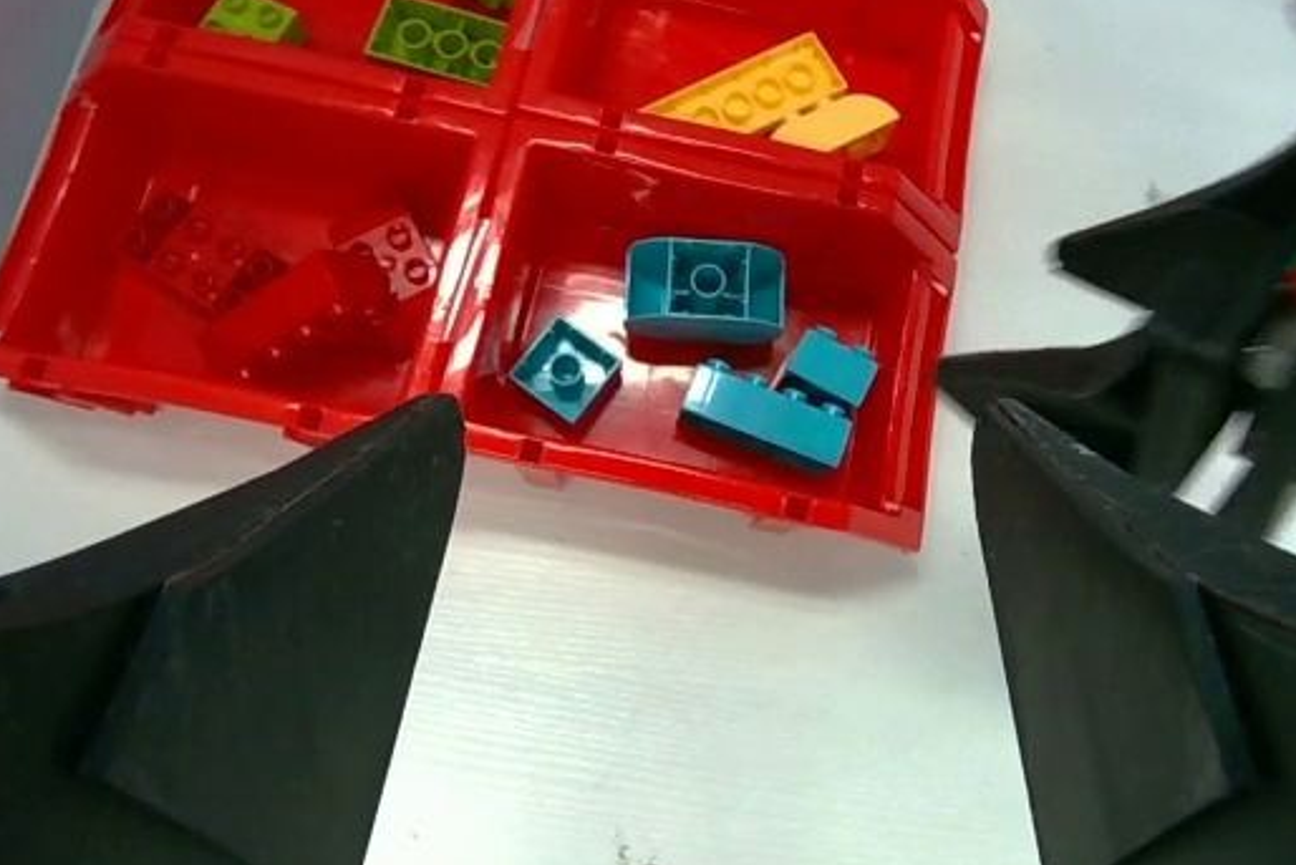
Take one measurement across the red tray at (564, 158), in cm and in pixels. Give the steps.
True size ≈ 32.8 cm
Opposite edges: (83, 75), (960, 227)
Size in pixels = √((960 - 83)² + (227 - 75)²) = 890 px
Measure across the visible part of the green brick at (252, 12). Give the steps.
True size ≈ 3.4 cm
Opposite edges: (216, 5), (300, 22)
Size in pixels = √((300 - 216)² + (22 - 5)²) = 86 px
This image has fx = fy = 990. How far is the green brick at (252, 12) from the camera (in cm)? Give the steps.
Distance from the camera = focal length · true size / size in pixels = 990 · 3.4 / 86 = 39.1 cm
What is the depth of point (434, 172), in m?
0.367
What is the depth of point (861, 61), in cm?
45.3
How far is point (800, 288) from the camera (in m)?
0.413
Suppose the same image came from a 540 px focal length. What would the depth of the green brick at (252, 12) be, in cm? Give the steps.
Distance from the camera = focal length · true size / size in pixels = 540 · 3.4 / 86 = 21.3 cm
